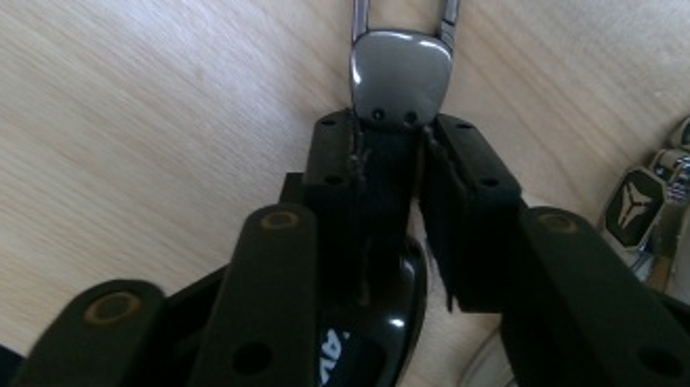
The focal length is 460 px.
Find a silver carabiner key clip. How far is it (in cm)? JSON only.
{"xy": [400, 57], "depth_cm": 8.1}
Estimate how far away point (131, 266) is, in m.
0.120
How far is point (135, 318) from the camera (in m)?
0.054
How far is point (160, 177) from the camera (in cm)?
11.2
